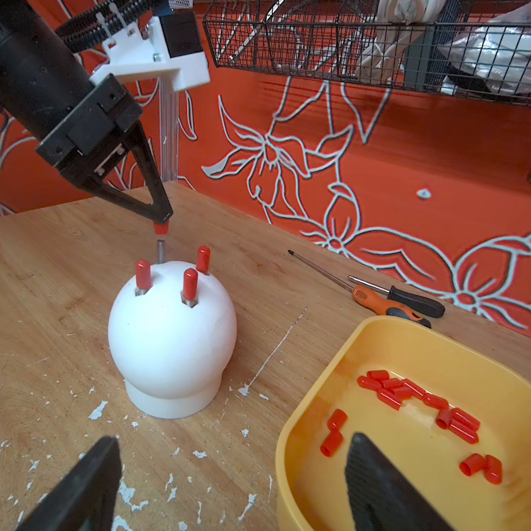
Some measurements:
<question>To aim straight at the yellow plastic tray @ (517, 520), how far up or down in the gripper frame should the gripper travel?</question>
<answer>Down by 16.5 centimeters</answer>
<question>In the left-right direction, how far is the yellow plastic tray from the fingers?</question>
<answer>Right by 20.5 centimeters</answer>
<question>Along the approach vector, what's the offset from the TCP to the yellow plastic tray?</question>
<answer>6.9 centimeters</answer>
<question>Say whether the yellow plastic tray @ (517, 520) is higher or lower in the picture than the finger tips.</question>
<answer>Lower</answer>
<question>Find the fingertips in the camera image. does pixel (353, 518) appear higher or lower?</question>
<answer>Lower</answer>
